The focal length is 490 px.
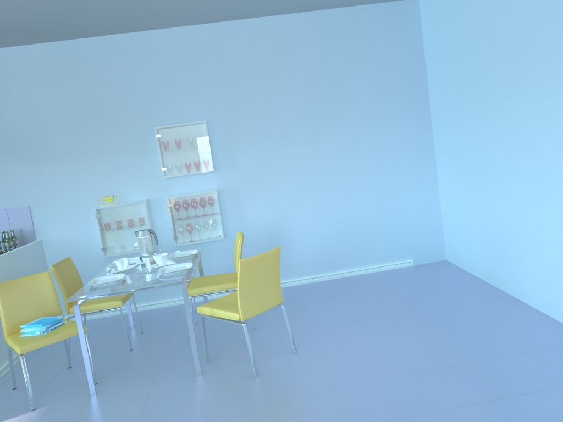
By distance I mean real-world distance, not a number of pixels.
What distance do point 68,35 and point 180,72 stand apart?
3.15ft

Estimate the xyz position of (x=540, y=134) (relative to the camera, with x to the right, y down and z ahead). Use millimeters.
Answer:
(1545, -458, 2912)

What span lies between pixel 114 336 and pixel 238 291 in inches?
65.1

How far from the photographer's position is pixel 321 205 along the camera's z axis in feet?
15.2

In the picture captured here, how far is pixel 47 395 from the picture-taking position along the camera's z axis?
9.78 feet

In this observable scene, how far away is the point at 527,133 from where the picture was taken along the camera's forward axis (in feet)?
10.00

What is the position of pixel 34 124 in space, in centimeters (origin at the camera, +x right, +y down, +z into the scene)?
(-218, -76, 431)

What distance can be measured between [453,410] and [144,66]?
144 inches

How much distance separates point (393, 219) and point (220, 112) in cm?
193

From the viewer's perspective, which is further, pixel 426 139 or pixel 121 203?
pixel 426 139

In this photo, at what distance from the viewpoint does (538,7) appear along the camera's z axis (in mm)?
2772

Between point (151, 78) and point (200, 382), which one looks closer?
point (200, 382)

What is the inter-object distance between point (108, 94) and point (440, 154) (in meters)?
3.07

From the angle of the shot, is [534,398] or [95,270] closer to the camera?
[534,398]

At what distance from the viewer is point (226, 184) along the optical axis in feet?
14.8

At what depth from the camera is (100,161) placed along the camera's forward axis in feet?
14.4

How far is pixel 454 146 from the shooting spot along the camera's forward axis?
420cm

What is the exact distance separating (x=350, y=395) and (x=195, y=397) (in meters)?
0.86

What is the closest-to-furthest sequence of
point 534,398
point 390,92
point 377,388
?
point 534,398 < point 377,388 < point 390,92

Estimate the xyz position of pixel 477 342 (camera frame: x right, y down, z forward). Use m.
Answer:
(1.16, 0.77, 2.87)

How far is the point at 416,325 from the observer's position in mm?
3257

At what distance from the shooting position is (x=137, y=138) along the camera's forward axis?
14.4ft

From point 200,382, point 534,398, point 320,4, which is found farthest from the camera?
point 320,4
